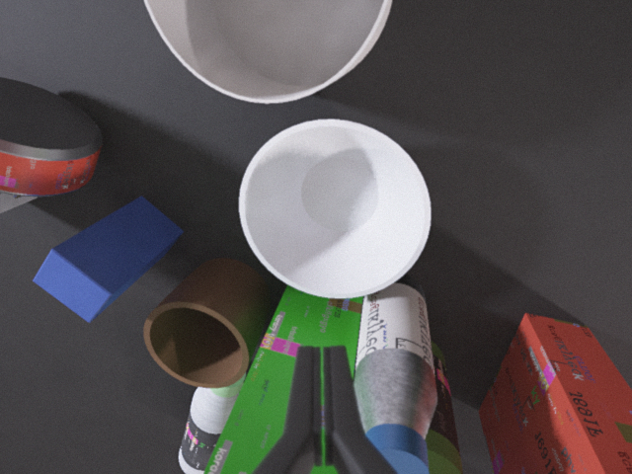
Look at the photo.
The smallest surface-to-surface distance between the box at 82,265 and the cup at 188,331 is 2.3 cm.
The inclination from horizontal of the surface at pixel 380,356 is 90°.
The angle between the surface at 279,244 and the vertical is 33°.
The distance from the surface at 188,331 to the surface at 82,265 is 10.9 cm.
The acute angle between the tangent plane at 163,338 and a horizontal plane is 89°.
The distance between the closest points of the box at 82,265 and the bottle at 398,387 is 14.9 cm.
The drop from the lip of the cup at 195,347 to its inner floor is 6.1 cm.
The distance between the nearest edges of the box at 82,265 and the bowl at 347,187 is 7.1 cm.
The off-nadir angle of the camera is 28°.
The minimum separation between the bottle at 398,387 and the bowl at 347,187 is 1.3 cm.
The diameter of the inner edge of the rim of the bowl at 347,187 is 10.7 cm.
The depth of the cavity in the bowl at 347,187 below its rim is 3.9 cm.
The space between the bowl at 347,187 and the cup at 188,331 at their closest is 3.6 cm.
